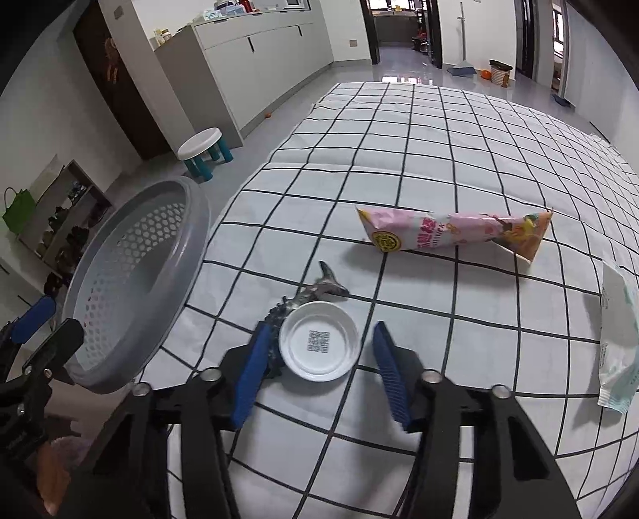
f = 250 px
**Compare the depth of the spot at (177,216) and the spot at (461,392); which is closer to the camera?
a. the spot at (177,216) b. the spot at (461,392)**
b. the spot at (461,392)

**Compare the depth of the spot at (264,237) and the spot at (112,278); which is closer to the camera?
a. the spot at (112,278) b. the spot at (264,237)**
b. the spot at (264,237)

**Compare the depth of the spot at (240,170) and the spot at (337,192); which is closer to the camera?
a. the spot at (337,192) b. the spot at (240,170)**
a. the spot at (337,192)

